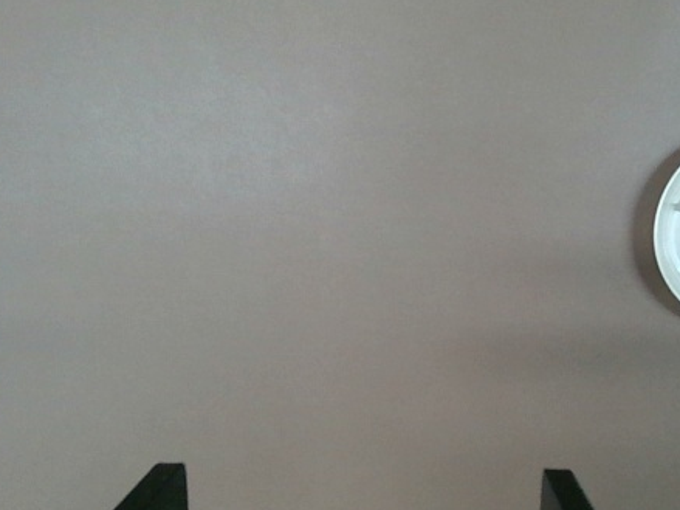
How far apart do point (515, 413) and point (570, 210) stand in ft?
0.727

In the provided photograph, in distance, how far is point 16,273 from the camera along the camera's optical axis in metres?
0.667

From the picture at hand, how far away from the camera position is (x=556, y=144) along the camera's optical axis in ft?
1.917

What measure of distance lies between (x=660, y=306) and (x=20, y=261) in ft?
2.201

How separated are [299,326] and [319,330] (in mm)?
22

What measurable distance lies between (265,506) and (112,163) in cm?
40.0

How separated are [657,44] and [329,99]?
32.8cm

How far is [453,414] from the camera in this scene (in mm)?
628

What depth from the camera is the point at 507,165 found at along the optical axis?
1.944ft

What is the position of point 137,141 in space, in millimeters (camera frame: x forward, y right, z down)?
(635, -204, -114)

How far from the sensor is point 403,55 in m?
0.594

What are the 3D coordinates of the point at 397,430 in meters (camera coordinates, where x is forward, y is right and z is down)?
(0.637, 0.062, 0.188)

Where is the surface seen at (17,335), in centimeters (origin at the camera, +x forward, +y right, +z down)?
(67.5, -34.2, 8.7)

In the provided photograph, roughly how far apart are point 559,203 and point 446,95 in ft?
0.517

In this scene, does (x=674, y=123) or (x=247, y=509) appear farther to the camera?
(x=247, y=509)

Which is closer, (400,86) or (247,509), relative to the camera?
(400,86)

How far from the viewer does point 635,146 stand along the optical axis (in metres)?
0.575

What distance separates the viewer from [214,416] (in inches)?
25.97

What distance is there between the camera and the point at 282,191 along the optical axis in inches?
24.54

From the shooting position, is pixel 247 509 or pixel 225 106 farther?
pixel 247 509

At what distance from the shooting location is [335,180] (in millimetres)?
615
